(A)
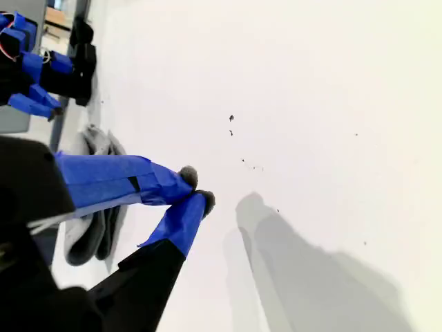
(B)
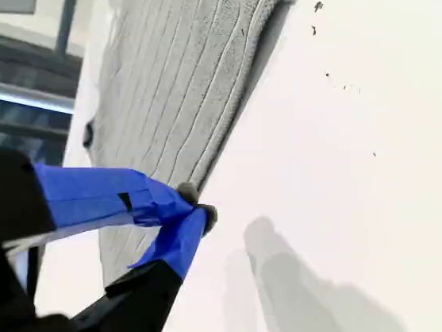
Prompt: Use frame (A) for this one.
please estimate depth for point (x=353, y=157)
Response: Point (x=353, y=157) is at a depth of 11.2 centimeters.

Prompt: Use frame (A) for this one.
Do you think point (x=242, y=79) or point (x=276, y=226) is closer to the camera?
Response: Out of point (x=242, y=79) and point (x=276, y=226), closest to the camera is point (x=276, y=226).

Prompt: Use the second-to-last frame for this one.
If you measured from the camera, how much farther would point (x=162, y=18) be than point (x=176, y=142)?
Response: The depth of point (x=162, y=18) exceeds that of point (x=176, y=142) by 5.8 centimeters.

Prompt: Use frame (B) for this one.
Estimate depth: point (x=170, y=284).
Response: The scene depth at point (x=170, y=284) is 9.7 centimeters.

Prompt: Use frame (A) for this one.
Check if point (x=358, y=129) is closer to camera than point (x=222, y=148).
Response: Yep

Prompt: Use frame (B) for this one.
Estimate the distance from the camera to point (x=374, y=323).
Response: From the look of it, point (x=374, y=323) is 10.3 centimeters from the camera.

